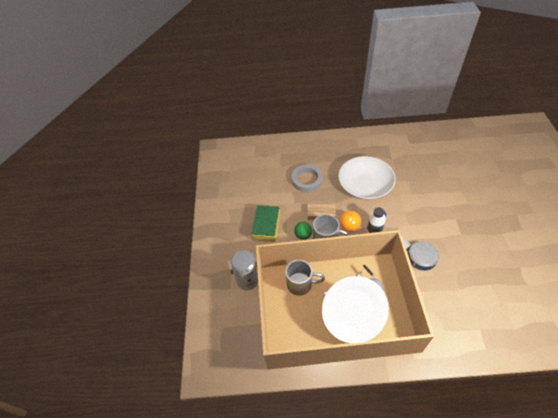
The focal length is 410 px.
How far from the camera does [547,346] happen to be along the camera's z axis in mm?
1042

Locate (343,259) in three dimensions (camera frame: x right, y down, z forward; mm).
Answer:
(191, 150, 1220)

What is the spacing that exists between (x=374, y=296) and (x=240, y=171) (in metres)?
0.664

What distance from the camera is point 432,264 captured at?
1161 mm

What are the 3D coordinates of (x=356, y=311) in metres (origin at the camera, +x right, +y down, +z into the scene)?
(0.198, 0.263, 1.050)

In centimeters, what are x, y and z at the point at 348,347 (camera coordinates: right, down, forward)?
(16.2, 32.3, 95.6)

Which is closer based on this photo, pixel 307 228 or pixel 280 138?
pixel 307 228

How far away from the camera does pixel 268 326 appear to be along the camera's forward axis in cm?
110.6

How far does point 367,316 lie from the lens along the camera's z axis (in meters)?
1.051

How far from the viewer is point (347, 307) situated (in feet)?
3.439

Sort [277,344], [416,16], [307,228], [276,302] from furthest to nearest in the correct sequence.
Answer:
[416,16] > [307,228] > [276,302] > [277,344]

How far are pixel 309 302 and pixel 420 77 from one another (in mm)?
2096

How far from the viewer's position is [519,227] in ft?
4.123

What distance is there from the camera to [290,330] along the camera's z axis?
109.8cm

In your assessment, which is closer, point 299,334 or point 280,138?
point 299,334

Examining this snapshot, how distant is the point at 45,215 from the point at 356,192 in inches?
83.15

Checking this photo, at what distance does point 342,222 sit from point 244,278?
352mm

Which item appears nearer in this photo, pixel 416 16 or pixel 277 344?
pixel 277 344

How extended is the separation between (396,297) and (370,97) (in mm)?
1963

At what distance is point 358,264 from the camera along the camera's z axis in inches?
47.50

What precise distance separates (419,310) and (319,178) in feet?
1.827

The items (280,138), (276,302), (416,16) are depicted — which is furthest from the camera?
(416,16)

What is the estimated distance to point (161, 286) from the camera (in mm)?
2234
